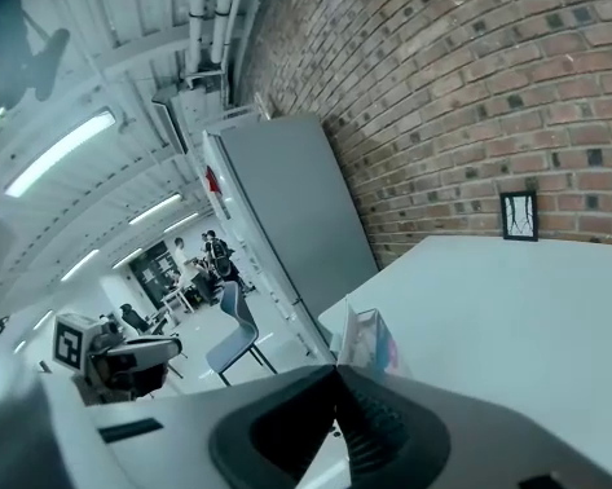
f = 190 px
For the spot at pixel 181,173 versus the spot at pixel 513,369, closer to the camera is the spot at pixel 513,369.
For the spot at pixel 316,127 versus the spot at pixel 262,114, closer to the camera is the spot at pixel 316,127.
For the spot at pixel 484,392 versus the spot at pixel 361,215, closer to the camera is the spot at pixel 484,392.
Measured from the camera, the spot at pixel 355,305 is 21 inches away.
